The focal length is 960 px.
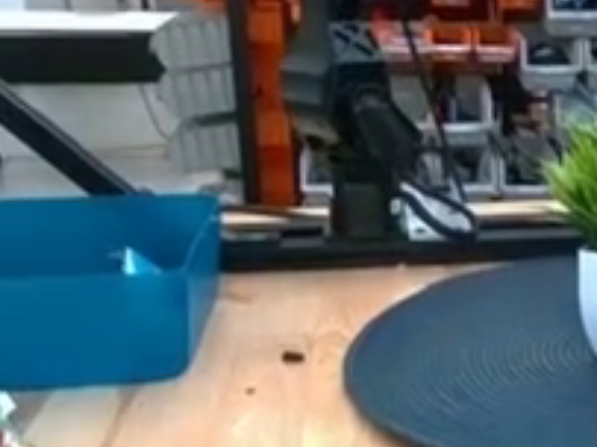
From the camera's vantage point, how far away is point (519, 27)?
7.659ft

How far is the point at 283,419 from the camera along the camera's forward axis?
52.0 centimetres

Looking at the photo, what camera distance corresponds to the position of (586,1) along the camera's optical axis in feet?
7.474

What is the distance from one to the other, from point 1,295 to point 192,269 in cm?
9.8

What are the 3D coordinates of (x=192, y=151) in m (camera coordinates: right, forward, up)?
(-0.307, 3.227, 0.219)

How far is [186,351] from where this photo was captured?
0.587 meters

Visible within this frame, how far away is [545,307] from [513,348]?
7.2 centimetres

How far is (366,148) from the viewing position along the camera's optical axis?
0.748 m

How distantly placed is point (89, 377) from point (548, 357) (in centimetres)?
26.2

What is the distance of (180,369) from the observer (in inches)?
23.08

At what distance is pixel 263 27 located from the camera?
2.754 m

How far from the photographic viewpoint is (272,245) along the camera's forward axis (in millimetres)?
769

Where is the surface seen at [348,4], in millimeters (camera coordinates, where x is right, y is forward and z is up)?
(40, 726, 158)

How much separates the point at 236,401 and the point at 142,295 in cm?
7.8

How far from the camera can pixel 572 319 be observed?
23.82 inches

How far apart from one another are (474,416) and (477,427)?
0.044ft

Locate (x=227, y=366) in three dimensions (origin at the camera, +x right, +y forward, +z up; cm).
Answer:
(-3.9, 59.7, -8.6)
